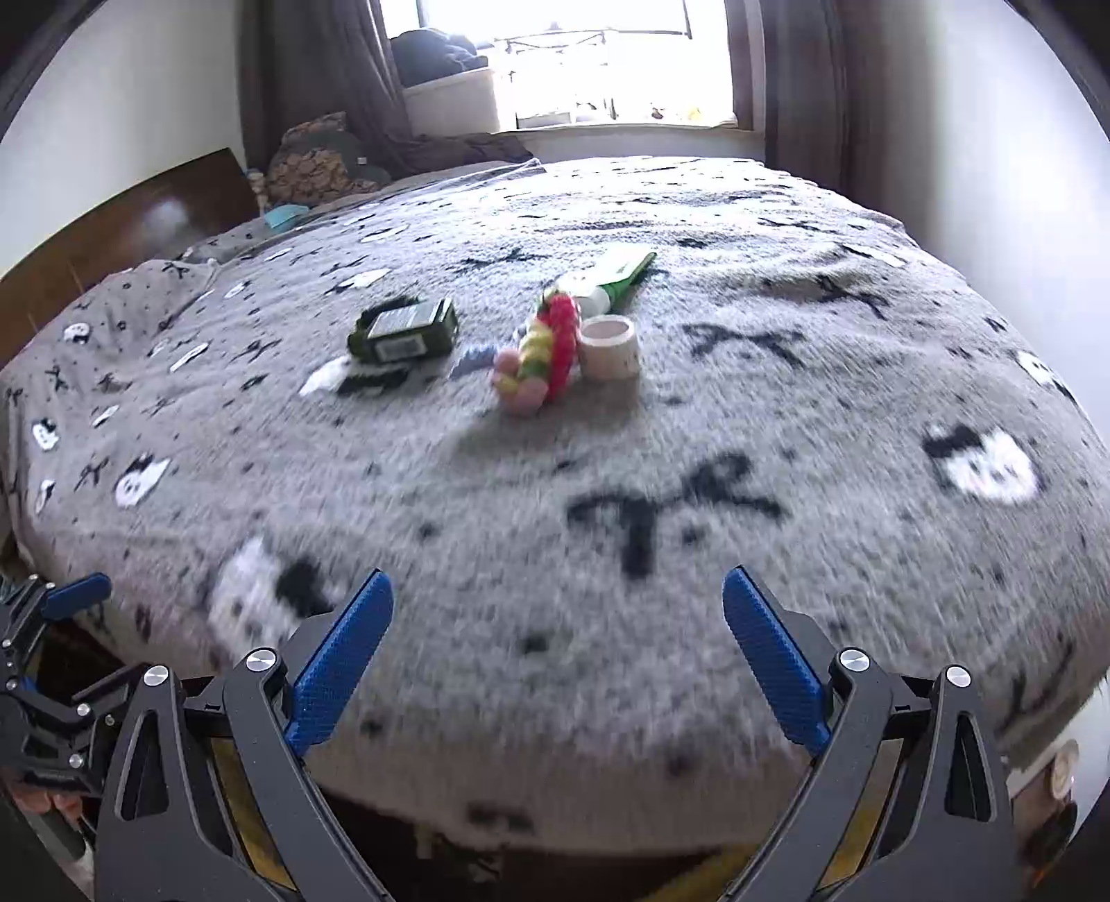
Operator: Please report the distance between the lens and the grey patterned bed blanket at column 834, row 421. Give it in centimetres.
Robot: 18.3 centimetres.
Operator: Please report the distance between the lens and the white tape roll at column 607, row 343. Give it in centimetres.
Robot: 21.2 centimetres.
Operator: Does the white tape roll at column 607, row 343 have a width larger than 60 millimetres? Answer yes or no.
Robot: No.
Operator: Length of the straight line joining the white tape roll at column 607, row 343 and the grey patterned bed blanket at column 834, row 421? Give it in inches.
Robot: 4.9 inches.
